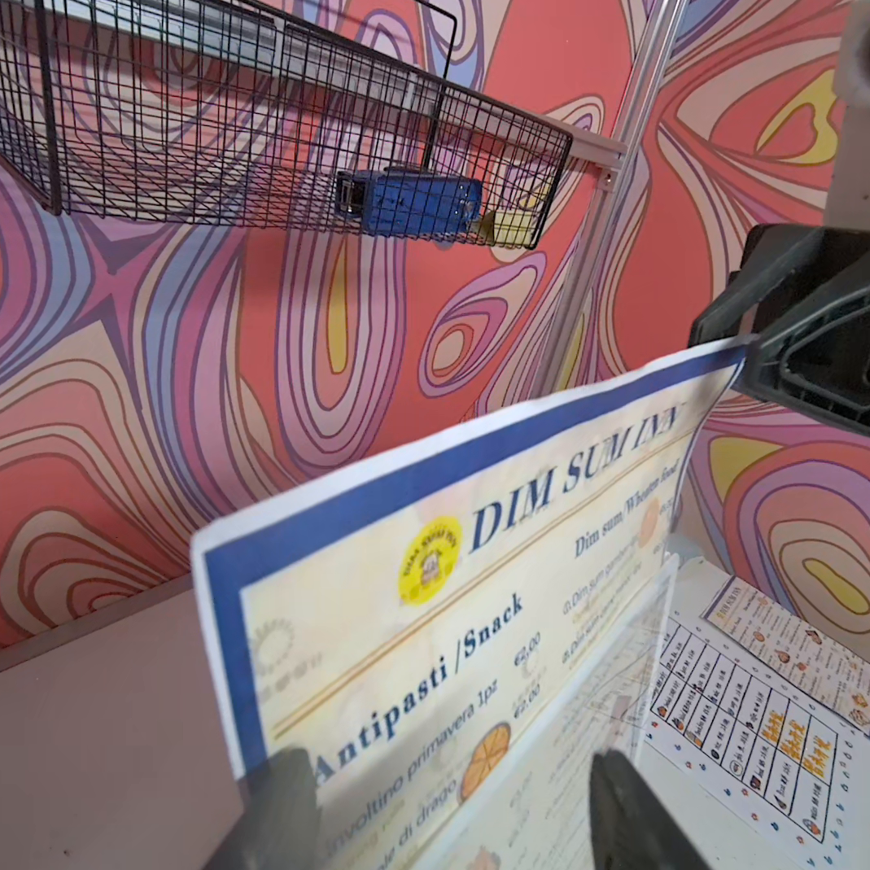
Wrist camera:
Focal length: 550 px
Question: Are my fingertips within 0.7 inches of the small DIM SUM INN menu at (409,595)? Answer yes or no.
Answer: No.

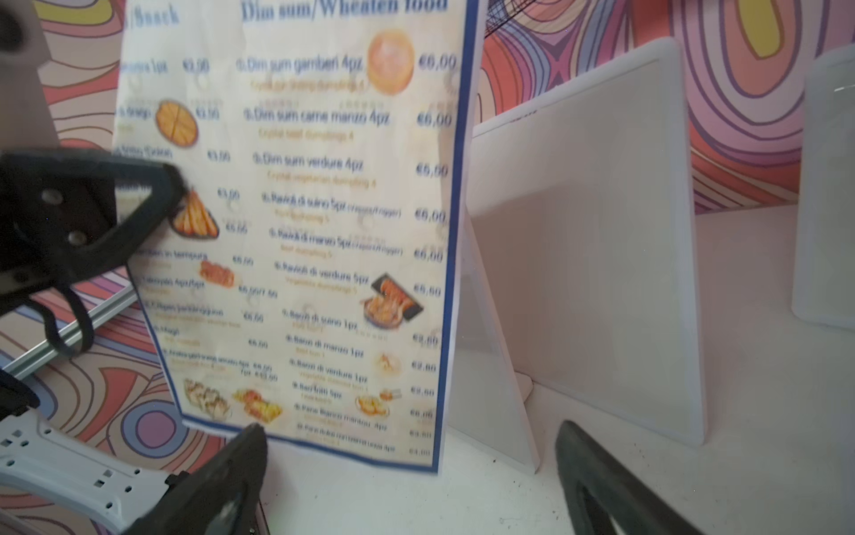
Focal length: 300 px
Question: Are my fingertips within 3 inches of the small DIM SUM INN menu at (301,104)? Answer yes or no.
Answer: No.

